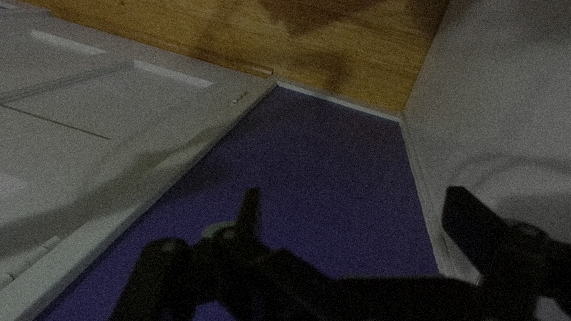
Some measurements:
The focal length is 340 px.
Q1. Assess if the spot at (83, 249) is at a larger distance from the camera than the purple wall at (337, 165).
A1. Nope

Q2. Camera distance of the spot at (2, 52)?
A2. Around 945 mm.

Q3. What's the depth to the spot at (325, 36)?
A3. Maybe 1158 mm.

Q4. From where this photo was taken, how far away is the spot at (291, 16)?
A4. It's about 1154 mm away.

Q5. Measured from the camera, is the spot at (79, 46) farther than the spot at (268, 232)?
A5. Yep

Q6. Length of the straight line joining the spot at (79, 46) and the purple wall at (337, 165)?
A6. Looks like 960 mm.

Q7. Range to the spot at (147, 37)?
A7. 1295 mm from the camera.

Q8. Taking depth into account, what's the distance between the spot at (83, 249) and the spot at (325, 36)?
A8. It comes to 989 mm.

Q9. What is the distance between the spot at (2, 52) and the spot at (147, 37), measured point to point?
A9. Roughly 466 mm.

